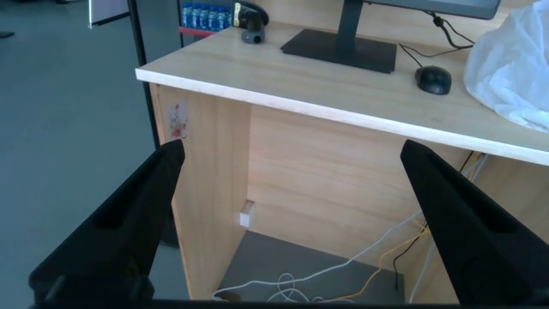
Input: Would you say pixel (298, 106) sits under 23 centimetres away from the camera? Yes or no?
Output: No.
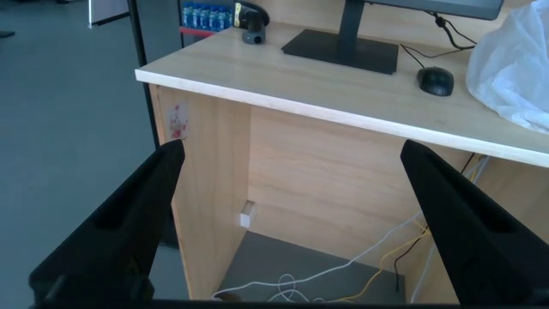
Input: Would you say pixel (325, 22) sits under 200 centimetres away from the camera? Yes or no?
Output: Yes.
